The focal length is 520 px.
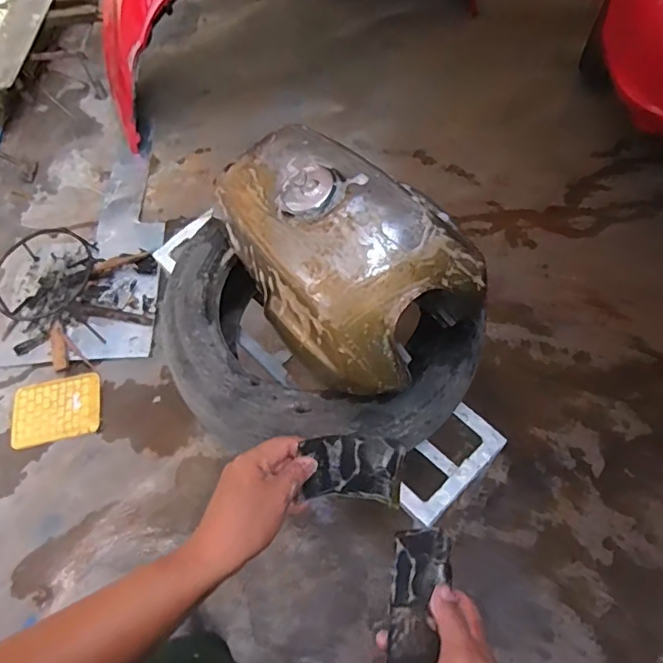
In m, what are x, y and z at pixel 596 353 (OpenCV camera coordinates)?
(0.845, 0.070, 1.655)

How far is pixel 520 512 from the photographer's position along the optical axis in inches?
55.76

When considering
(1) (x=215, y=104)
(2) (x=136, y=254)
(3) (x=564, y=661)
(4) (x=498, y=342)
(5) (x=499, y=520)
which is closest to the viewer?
(3) (x=564, y=661)

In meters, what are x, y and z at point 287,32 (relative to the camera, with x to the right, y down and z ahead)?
(-0.199, -1.349, 2.349)

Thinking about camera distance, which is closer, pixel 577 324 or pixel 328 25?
pixel 577 324

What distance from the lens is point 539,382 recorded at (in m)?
1.604

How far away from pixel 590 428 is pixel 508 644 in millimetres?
623

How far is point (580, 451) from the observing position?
4.858 feet

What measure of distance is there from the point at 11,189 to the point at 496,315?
1947 millimetres

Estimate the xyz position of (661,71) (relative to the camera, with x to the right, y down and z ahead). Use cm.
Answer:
(105.6, -83.2, 165.7)

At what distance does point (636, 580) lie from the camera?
1.316m

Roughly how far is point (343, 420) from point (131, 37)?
1.849 meters

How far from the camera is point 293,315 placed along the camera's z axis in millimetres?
685

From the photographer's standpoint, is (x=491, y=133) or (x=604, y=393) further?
(x=491, y=133)

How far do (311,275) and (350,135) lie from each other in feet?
5.586

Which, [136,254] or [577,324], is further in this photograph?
[136,254]

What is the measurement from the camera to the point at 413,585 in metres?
0.489

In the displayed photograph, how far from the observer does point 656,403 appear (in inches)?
58.07

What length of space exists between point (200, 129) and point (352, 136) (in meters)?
0.639

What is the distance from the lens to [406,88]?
7.039ft

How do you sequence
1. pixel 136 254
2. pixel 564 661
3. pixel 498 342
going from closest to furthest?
pixel 564 661 < pixel 498 342 < pixel 136 254

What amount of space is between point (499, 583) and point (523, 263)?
99.0 centimetres

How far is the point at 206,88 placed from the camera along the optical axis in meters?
2.255
